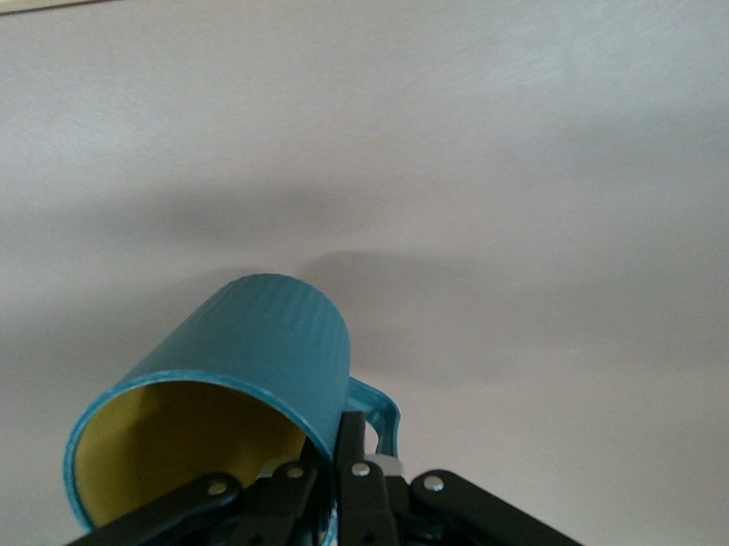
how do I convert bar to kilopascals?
Multiply the value in bar by 100 to get kilopascals.
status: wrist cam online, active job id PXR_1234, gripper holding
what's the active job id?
PXR_1234
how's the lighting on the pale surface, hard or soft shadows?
soft, diffuse shadows
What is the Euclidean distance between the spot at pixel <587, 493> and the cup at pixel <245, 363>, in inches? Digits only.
11.4
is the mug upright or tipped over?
tipped over
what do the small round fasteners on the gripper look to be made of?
metal
